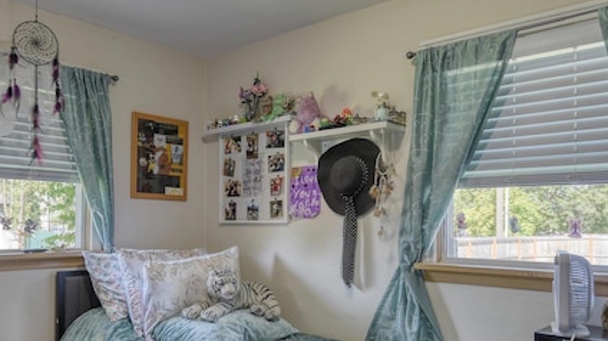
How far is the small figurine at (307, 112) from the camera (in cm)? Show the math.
Edges: (309, 92), (309, 130)
Real size ≈ 23.1 cm
Apparent size = 130 - 92 = 38 px
Focal length ≈ 520 px
Depth = focal length × real size / apparent size = 520 × 23.1 / 38 = 316.1 cm
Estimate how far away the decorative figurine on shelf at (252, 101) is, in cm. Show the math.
Edges: (255, 76), (255, 121)
Real size ≈ 29.8 cm
Apparent size = 121 - 76 = 45 px
Depth = focal length × real size / apparent size = 520 × 29.8 / 45 = 344.4 cm
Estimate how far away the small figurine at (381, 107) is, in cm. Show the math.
Edges: (381, 91), (384, 120)
Real size ≈ 15.5 cm
Apparent size = √((384 - 381)² + (120 - 91)²) = 29 px
Depth = focal length × real size / apparent size = 520 × 15.5 / 29 = 277.9 cm
